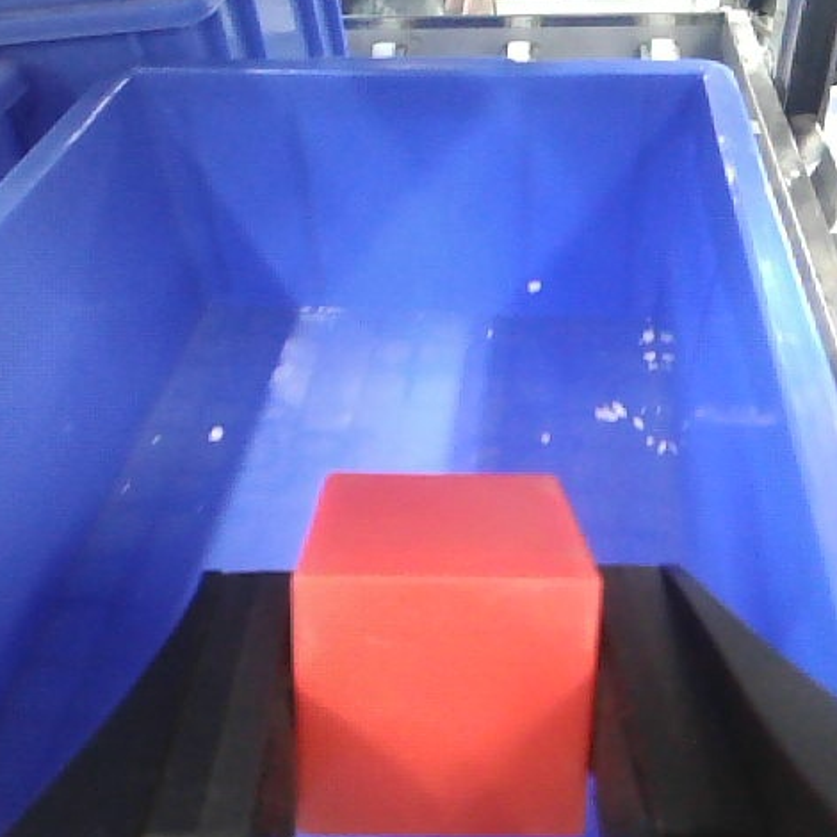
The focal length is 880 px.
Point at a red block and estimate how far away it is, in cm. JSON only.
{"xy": [449, 590], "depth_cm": 10.0}
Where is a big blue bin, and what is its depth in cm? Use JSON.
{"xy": [255, 282], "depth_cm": 60.5}
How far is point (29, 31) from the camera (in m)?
0.527
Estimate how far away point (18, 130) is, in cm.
54.7
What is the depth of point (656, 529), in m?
0.456
